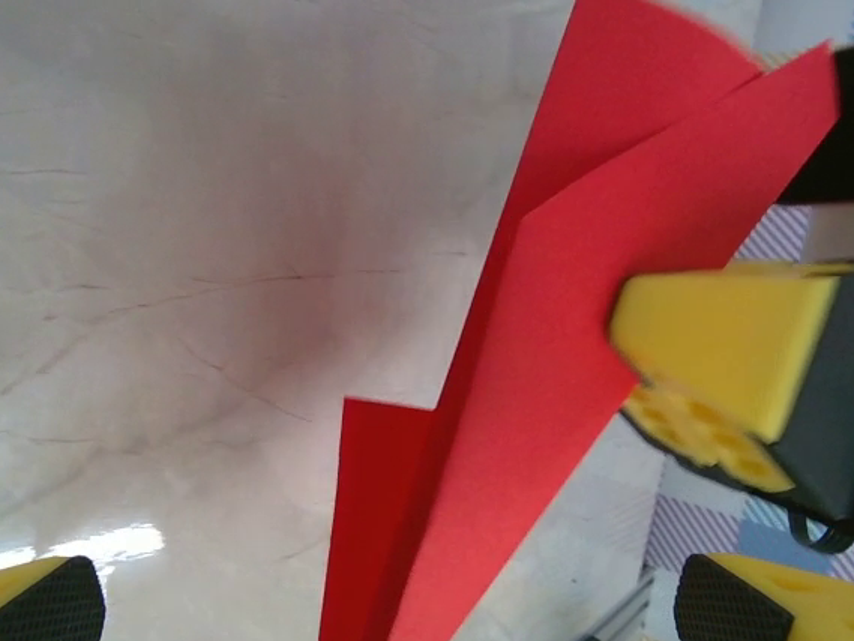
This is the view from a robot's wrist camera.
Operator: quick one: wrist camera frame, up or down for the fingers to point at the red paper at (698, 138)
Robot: up
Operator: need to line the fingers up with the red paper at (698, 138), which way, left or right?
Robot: right
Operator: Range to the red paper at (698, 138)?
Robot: 12.9 cm
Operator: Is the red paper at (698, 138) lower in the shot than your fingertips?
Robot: no
